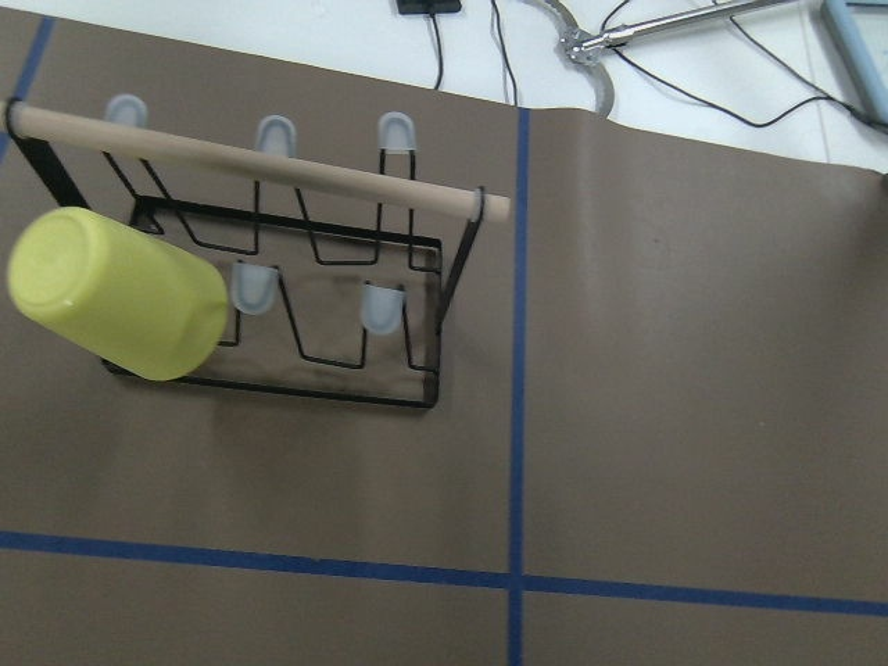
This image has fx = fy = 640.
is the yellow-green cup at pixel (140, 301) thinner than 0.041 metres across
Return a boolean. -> false
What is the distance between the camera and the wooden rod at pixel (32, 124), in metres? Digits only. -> 0.296
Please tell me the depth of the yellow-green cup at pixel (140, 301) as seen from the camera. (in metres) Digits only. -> 0.312
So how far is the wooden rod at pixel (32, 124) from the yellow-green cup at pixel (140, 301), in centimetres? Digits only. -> 9.3
